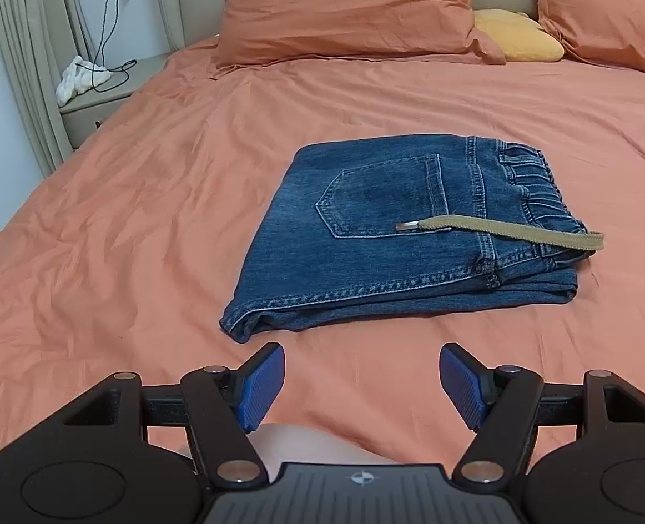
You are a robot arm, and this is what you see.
What distance is the yellow cushion at pixel 517,36 from the camera at? Tell me briefly. Depth: 80.3 centimeters.
depth of pixel 517,219
Tell me briefly. Roughly 35.8 centimeters from the viewpoint.
Which is the more faraway one, the orange sheet at pixel 110,242 or the nightstand at pixel 92,104? Answer in a sentence. I think the nightstand.
For the log: distance between the nightstand at pixel 92,104 and the khaki belt at pixel 503,231? Tell me briefly. Best guess: 126.9 centimeters.
From where this photo was taken, how far away is pixel 191,80? Answer in a sentence. Its depth is about 91.7 centimeters.
At what distance from the camera does the khaki belt at pixel 503,231 appear? Tell me briefly. Estimated at 34.5 centimeters.
